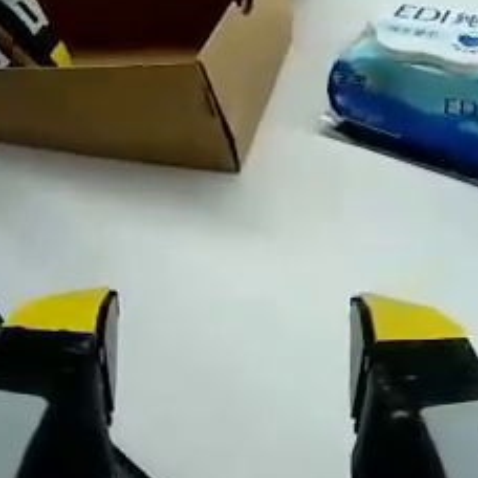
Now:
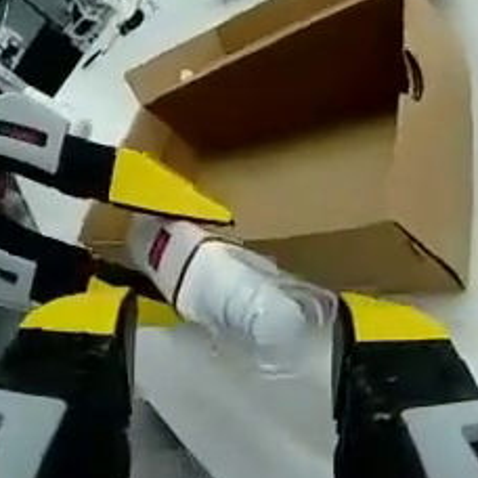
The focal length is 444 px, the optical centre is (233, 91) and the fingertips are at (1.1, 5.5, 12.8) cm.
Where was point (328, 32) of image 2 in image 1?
out of view
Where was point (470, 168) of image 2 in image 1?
[267, 94]
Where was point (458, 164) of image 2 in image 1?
[258, 79]
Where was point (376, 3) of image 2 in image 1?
out of view
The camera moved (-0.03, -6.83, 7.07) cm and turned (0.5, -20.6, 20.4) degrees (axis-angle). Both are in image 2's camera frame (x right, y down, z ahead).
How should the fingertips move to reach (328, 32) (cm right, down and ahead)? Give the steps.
Match in image 1: out of view, so can't triangulate
Estimated depth ≈ 29.0 cm
Right of the camera ≈ 6.3 cm
Down from the camera ≈ -4.0 cm
From the fingertips = (right, down, depth) - fingertips = (6.3, -4.0, 29.0) - (1.1, 5.5, 12.8) = (5.2, -9.5, 16.2) cm
Between the fingers? no
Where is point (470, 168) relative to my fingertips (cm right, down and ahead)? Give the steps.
Match in image 1: (267, 94)
Lens distortion: too large to triangulate
Estimated depth ≈ 22.3 cm
Right of the camera ≈ 13.4 cm
Down from the camera ≈ 4.4 cm
From the fingertips = (right, down, depth) - fingertips = (13.4, 4.4, 22.3) - (1.1, 5.5, 12.8) = (12.3, -1.1, 9.5) cm
Between the fingers? no
